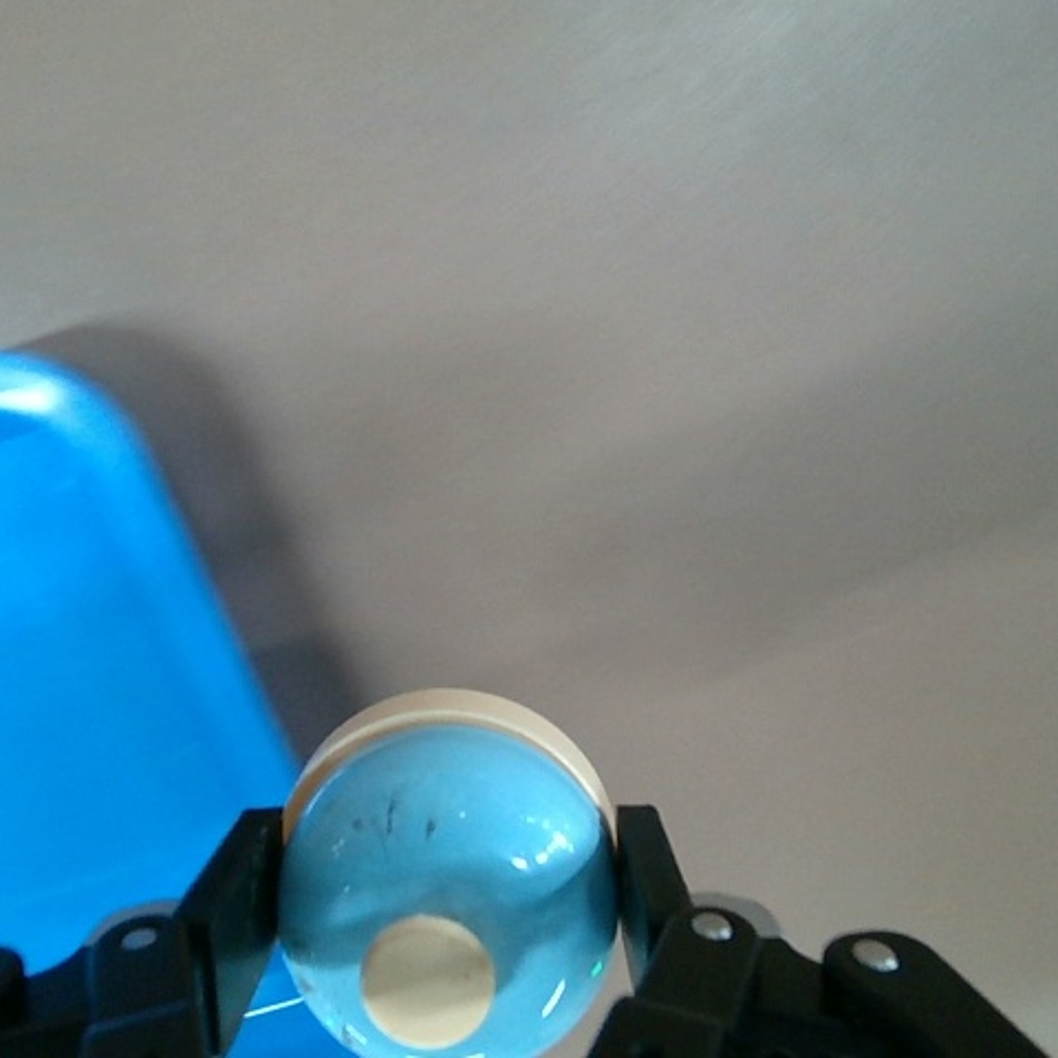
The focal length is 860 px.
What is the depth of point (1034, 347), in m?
0.241
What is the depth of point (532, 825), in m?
0.135
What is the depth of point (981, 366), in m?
0.242
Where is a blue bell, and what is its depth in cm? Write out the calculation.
Location: (446, 891)
Edge pixels: (281, 872), (616, 872)
Span in pixels = 616 − 281 = 335 px
True span ≈ 5.5 cm
Distance = focal length × true span ÷ span in pixels = 860 × 5.5 ÷ 335 = 14.1 cm
